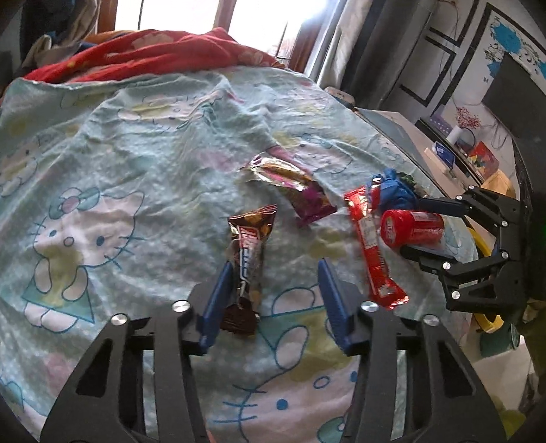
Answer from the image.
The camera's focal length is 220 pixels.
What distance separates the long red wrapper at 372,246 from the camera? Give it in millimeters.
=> 151 mm
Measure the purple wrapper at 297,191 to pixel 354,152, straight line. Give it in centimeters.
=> 16.4 cm
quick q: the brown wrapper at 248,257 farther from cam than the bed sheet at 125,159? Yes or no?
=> No
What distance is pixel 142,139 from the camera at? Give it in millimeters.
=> 167 mm
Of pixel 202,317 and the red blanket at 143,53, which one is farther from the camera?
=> The red blanket at 143,53
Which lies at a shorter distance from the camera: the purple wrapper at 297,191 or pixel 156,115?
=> The purple wrapper at 297,191
